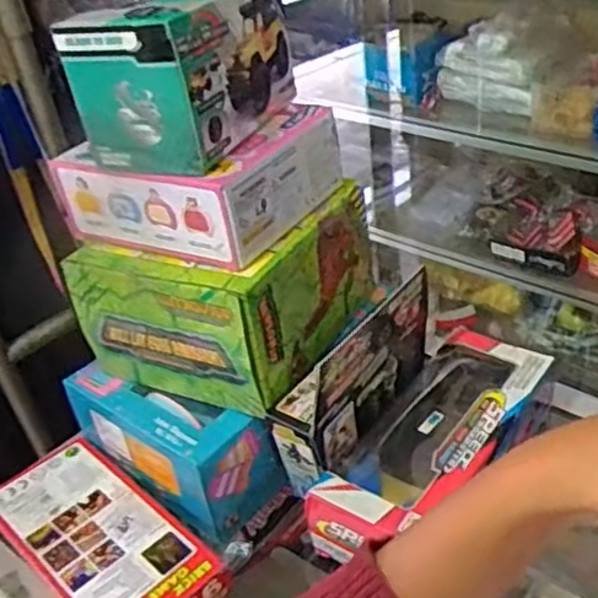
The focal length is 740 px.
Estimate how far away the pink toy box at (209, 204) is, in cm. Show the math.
Endpoints: (68, 222), (342, 169)
True size ≈ 19.0 cm
Size in the image = √((342 - 68)² + (222 - 169)²) = 279 px
Depth = focal length · true size / size in the image = 740 · 19.0 / 279 = 50.4 cm
